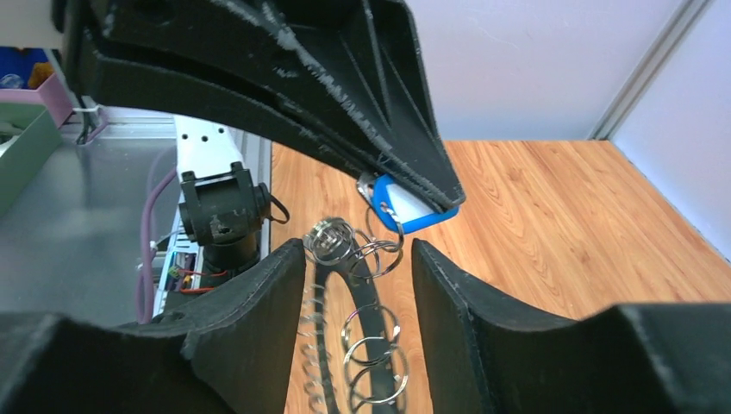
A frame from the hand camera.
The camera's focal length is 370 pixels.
Prompt: From where this photo was taken, how far away is the point at [658, 17]?
Response: 65.4 centimetres

Prompt: From where this photo was taken, how far away is the point at [708, 280]?
Response: 55.3 centimetres

Prompt: Find the distance between the point at [284, 222] and the camera.
Response: 54.4 centimetres

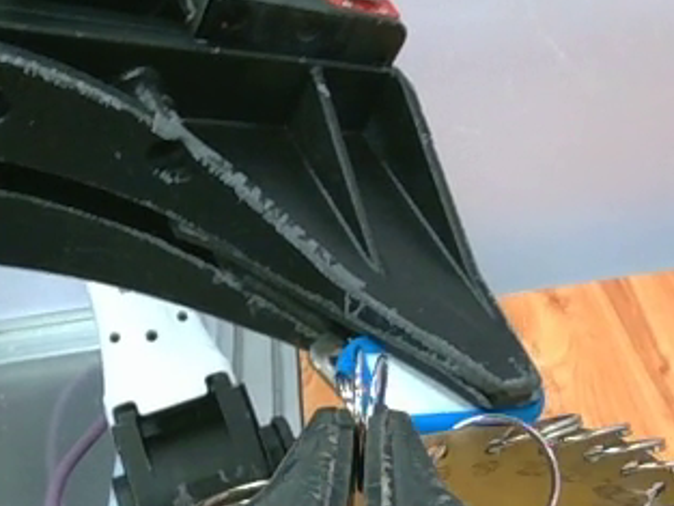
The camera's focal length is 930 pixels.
Prompt: From where this photo was taken, how far away is the point at [451, 255]?
Response: 19.6 centimetres

Prompt: From where this photo was taken, how far away is the point at [483, 403]?
Response: 17.4 centimetres

Prompt: Find the distance between the point at [214, 18] and the camera.
Response: 18.1 centimetres

